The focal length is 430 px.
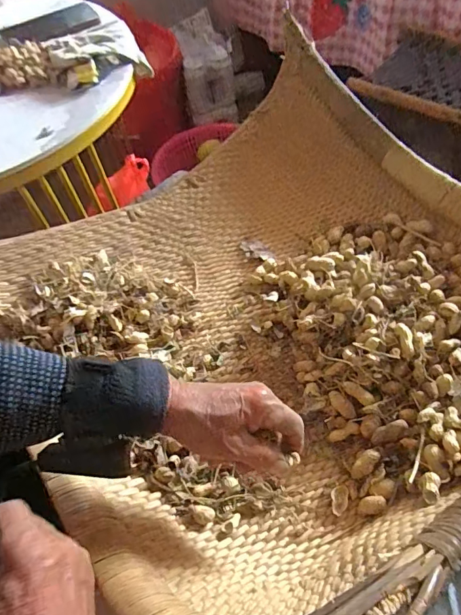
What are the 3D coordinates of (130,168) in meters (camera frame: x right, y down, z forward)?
(-0.187, -0.248, 0.905)

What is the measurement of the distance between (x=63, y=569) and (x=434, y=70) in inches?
41.68

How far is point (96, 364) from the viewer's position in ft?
1.095

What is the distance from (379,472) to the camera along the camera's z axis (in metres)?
0.406

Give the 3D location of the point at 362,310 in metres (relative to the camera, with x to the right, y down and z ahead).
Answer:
(0.154, 0.010, 0.495)

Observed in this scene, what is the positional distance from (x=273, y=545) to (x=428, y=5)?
1176 millimetres

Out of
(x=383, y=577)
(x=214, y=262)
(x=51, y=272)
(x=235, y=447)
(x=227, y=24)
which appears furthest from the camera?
(x=227, y=24)

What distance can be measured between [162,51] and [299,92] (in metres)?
0.599

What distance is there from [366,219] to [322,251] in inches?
3.98

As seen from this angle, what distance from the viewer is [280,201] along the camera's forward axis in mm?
706

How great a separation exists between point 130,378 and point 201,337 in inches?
9.64

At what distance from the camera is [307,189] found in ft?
2.328

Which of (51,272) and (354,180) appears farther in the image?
(354,180)

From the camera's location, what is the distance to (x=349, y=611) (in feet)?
0.811

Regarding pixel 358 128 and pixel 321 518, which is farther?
pixel 358 128

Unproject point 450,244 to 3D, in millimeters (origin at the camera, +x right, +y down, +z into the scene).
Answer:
(295, -76, 581)

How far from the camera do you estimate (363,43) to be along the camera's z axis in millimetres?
1205

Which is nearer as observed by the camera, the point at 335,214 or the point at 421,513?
the point at 421,513

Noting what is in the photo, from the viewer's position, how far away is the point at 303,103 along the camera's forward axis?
735 millimetres

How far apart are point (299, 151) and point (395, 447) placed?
49.9 cm

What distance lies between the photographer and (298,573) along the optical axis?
13.98 inches

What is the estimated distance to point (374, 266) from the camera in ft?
1.766

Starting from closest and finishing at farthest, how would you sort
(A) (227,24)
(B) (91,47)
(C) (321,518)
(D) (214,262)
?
(C) (321,518), (D) (214,262), (B) (91,47), (A) (227,24)
